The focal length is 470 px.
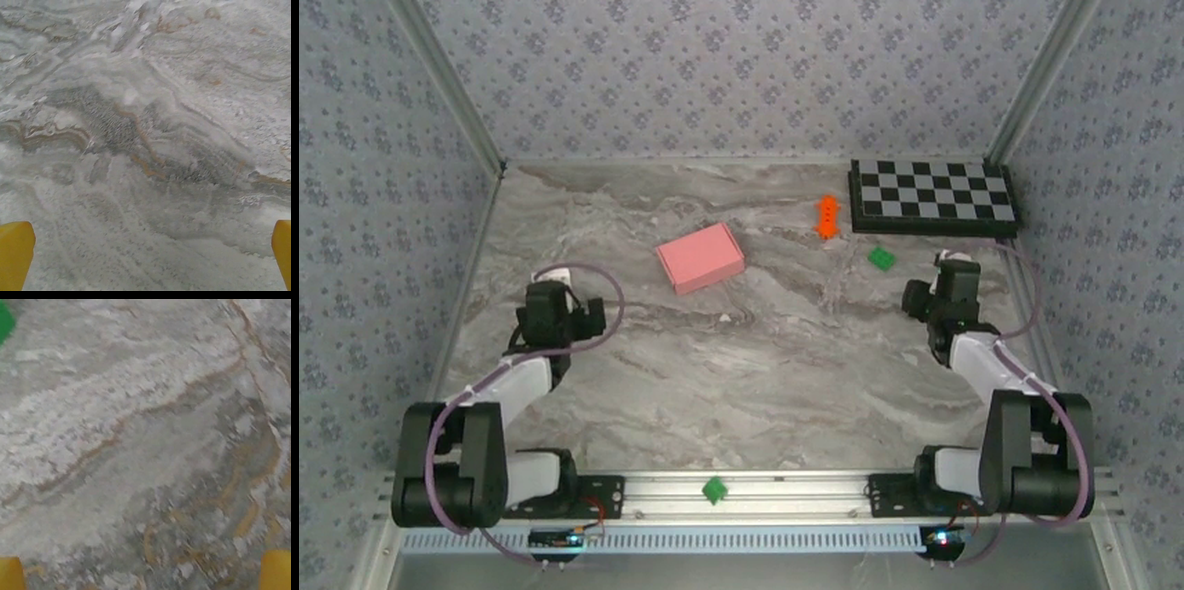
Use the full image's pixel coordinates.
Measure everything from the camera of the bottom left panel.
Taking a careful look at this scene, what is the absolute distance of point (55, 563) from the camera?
16.9 centimetres

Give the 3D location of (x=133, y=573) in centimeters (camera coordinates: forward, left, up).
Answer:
(16.6, 0.4, -4.4)

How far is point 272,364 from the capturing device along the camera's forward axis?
0.183m

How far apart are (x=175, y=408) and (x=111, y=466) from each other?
33 mm

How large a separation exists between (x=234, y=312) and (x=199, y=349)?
22 mm

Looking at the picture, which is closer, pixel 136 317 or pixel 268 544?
pixel 268 544

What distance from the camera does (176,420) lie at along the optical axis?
18.0cm

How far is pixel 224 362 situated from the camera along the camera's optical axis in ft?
0.606

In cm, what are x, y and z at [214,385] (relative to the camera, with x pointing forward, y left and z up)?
(18.2, -2.7, 2.3)

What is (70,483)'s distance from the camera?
176mm

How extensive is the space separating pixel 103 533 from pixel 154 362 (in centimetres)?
6.9

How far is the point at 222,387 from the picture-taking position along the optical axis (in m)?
0.182

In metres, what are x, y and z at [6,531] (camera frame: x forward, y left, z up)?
(0.173, 0.050, -0.031)

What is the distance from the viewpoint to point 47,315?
0.197 metres

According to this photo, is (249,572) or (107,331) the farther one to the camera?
(107,331)

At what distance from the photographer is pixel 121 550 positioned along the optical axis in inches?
6.63

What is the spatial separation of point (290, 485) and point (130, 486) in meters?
0.057

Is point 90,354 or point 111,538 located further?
point 90,354

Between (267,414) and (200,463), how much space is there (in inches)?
1.24

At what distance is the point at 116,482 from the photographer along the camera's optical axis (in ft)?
0.574
